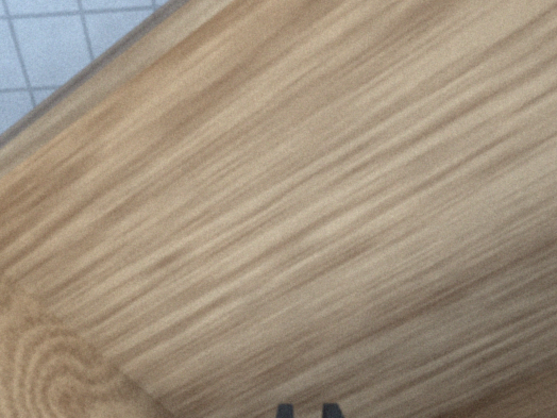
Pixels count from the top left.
If I'm looking through this camera, how far away is the spot at (348, 230) in cm? Digits only.
Answer:
18.2
Find the distance between the bin at pixel (320, 233) and the camera. I need it in cm. Digits only.
Answer:
18.2
From where the camera sits, does the spot at (382, 114) lie nearer than the spot at (510, 317)?
Answer:
Yes.
What distance separates the spot at (169, 374) from the camera in cm? Digits only.
Answer:
21.3
If you measured from the camera, would the spot at (293, 378) or the spot at (318, 131) be closer?
Answer:
spot at (318, 131)
Compute the depth of the spot at (291, 331) in camera coordinates. I need it in cm. Digits only.
Answer:
20.3
